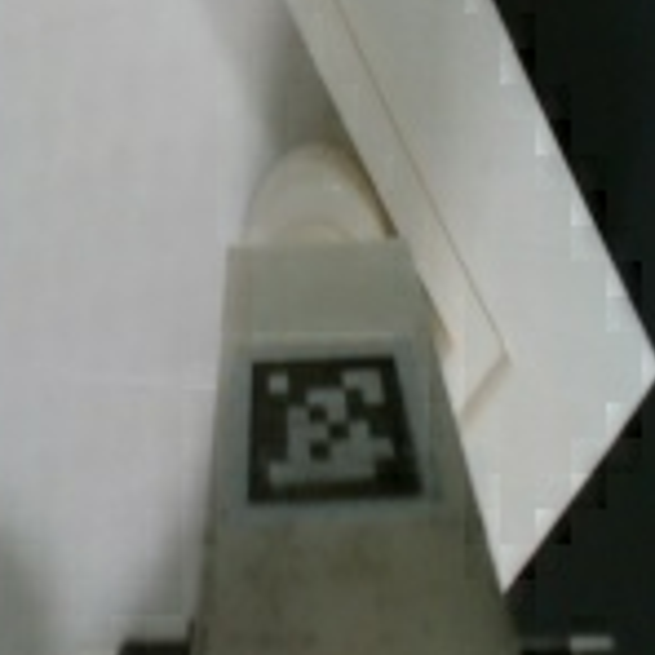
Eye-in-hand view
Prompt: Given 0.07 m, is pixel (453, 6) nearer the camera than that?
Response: no

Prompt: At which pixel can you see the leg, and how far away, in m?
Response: (320, 196), 0.141 m

